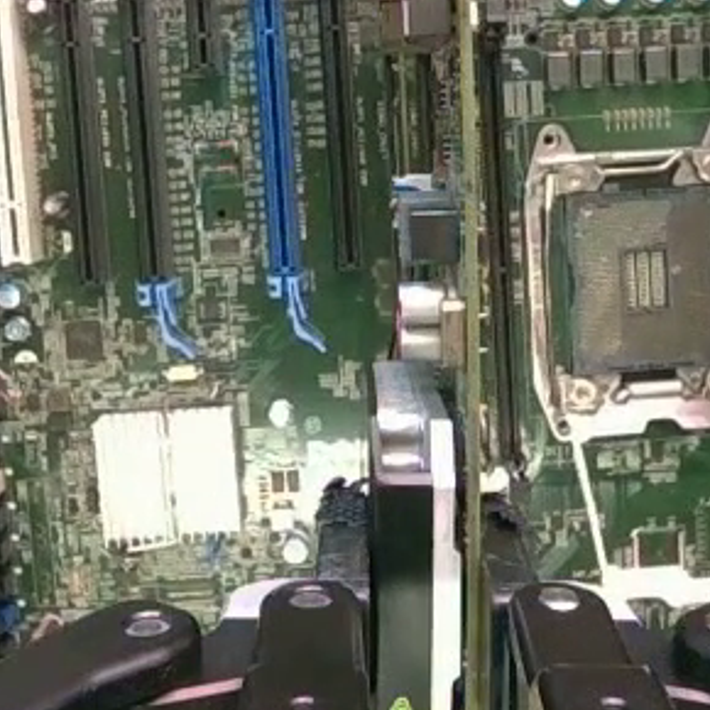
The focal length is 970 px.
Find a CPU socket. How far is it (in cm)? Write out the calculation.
Location: (635, 231)
Endpoints: (636, 149), (654, 420)
Size in the image = √((654 − 636)² + (420 − 149)²) = 272 px
Real size ≈ 8.7 cm
Depth = focal length × real size / size in the image = 970 × 8.7 / 272 = 31.0 cm
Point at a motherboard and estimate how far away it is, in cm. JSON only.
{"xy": [184, 157], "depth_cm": 30.7}
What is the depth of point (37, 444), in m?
0.312
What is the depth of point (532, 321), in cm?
31.3
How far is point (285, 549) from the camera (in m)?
0.313
